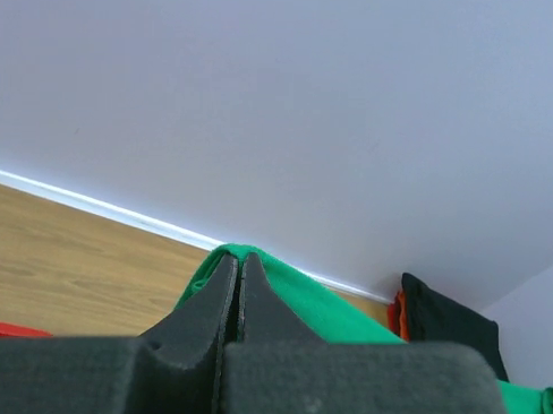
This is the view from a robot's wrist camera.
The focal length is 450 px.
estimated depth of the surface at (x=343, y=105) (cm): 68
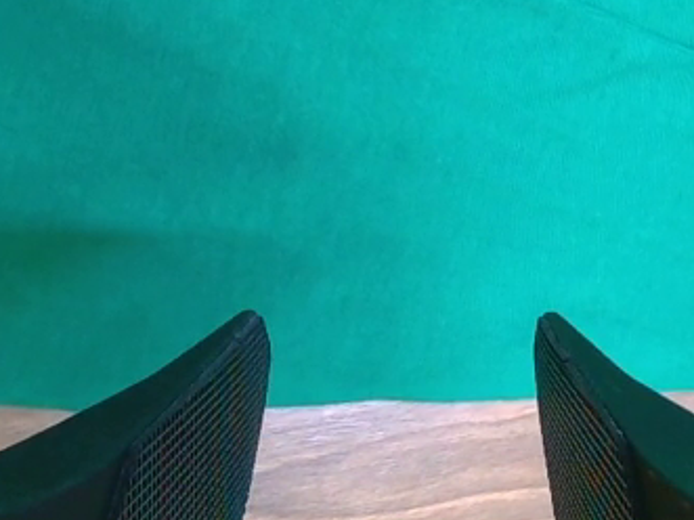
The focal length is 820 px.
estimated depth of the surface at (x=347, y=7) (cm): 19
